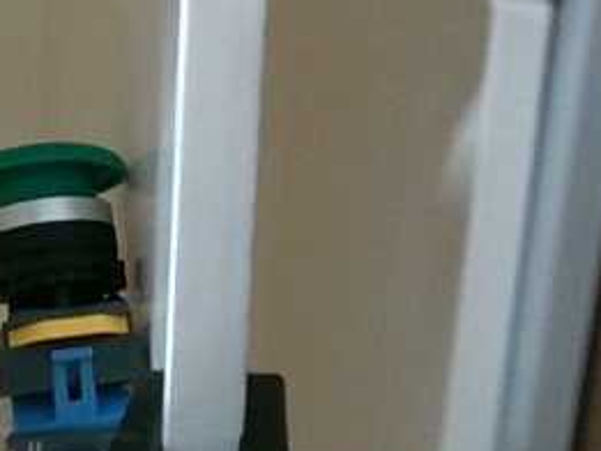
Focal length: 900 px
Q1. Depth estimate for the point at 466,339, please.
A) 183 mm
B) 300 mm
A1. A) 183 mm

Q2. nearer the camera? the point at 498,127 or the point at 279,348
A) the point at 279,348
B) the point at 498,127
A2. B) the point at 498,127

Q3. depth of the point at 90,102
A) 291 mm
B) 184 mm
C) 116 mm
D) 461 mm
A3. A) 291 mm

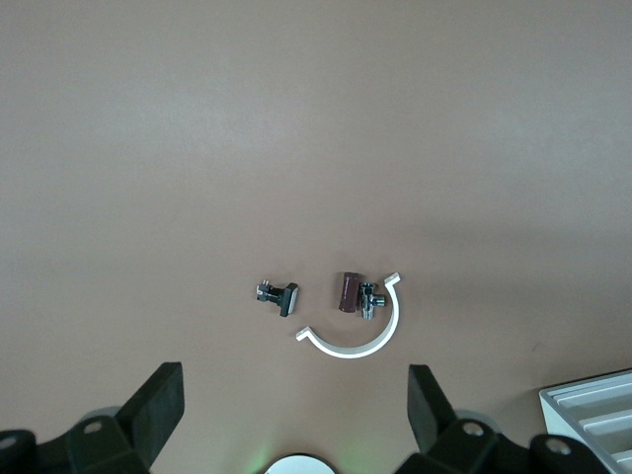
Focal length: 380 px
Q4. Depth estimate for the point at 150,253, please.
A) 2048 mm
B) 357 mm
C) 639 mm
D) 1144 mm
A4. C) 639 mm

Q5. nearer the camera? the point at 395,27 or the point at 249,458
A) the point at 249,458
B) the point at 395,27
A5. B) the point at 395,27

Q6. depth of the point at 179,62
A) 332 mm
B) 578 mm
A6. B) 578 mm

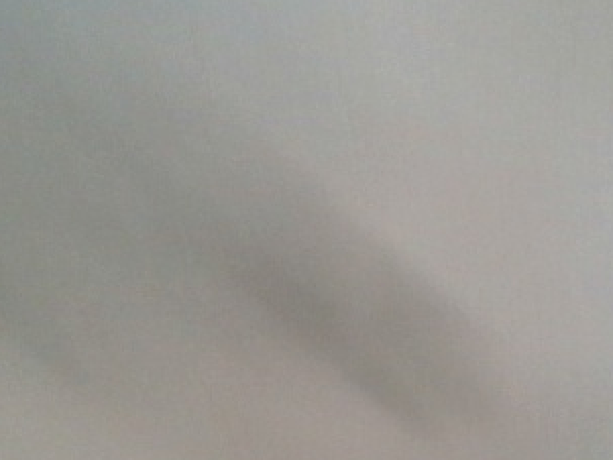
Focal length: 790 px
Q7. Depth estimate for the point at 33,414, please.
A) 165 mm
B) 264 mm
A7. B) 264 mm

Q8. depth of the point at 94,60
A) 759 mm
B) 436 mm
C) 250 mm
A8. C) 250 mm

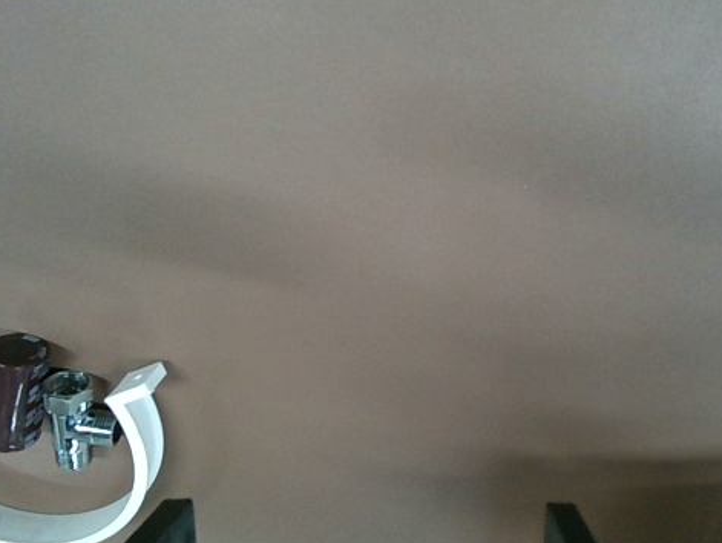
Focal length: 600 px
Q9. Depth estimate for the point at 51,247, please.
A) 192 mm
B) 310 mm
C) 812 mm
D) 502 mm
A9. B) 310 mm

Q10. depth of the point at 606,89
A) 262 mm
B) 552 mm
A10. A) 262 mm

